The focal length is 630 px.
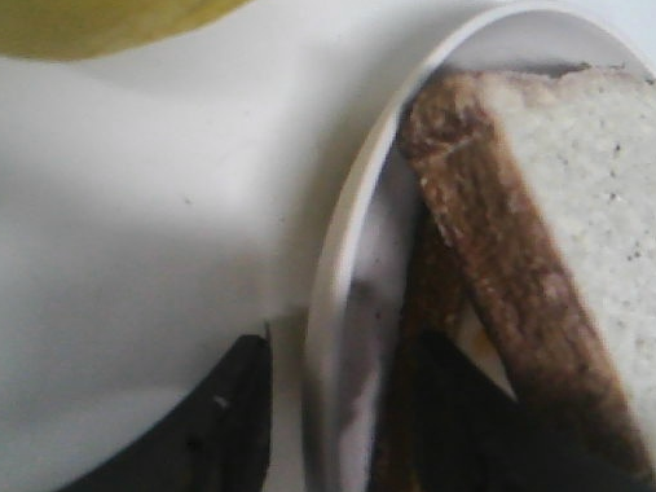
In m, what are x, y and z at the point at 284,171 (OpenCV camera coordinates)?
(-0.010, -0.017, 0.144)

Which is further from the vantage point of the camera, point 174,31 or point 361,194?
point 361,194

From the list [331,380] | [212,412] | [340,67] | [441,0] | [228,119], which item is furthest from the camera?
[441,0]

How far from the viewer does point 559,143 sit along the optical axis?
12.8 centimetres

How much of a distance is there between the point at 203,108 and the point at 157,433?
7.1 centimetres

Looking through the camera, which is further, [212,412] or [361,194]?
[361,194]

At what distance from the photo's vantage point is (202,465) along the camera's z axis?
0.08 m

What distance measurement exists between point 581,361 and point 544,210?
2.8cm

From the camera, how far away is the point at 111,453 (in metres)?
0.12

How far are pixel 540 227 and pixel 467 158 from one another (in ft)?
0.06

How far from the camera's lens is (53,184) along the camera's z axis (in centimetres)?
11.3

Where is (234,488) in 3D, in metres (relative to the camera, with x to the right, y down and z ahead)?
(-0.013, 0.035, 0.094)

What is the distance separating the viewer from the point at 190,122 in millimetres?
129

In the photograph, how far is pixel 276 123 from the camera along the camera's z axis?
0.469 feet

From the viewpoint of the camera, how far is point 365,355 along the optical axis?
13.3cm

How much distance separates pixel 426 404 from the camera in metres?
0.10

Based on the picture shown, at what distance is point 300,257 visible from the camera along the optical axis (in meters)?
0.15

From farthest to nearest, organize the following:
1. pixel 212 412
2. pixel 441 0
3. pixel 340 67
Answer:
1. pixel 441 0
2. pixel 340 67
3. pixel 212 412

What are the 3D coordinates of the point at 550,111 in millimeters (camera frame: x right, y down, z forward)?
(46, -27, 129)

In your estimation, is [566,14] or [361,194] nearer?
[361,194]

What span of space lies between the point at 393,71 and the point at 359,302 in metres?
0.07

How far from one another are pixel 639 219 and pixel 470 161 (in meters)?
0.05

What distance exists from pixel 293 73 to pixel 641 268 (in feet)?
0.29
